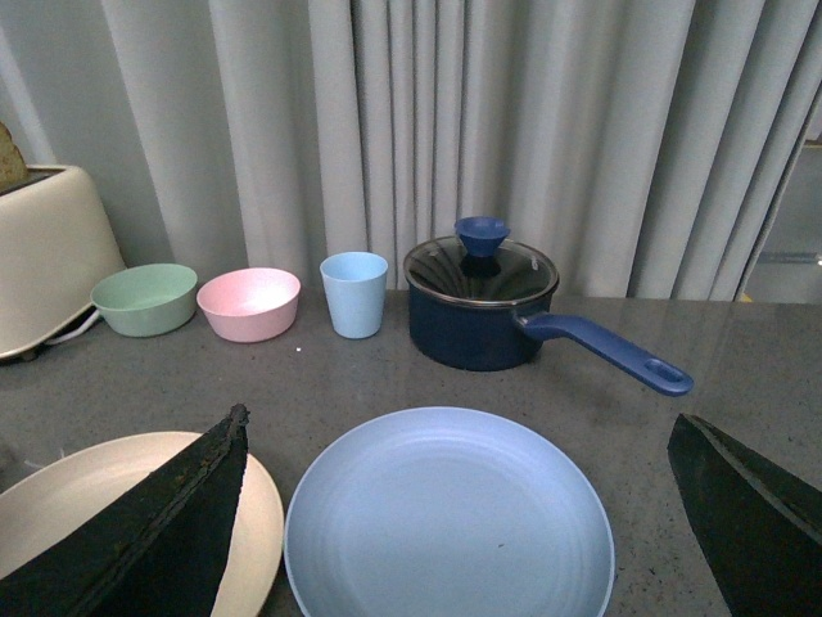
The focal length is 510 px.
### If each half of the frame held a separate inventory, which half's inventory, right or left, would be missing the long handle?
left

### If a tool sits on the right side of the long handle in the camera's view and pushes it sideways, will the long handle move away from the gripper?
no

